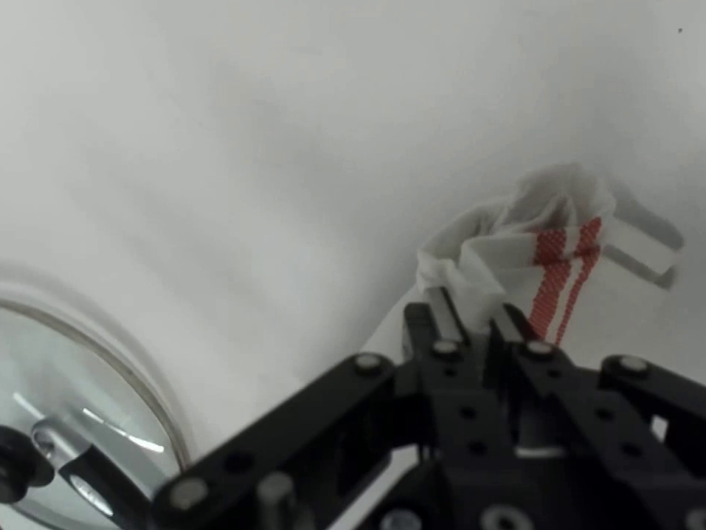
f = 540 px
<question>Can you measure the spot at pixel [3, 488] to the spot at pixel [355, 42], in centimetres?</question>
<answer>37 cm</answer>
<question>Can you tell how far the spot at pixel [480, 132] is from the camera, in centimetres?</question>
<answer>24 cm</answer>
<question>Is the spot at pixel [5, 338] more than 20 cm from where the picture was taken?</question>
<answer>yep</answer>
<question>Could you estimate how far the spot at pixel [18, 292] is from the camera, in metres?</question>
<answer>0.38 m</answer>
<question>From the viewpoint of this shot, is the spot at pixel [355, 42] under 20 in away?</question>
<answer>yep</answer>
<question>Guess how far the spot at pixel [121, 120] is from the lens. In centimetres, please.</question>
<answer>29 cm</answer>
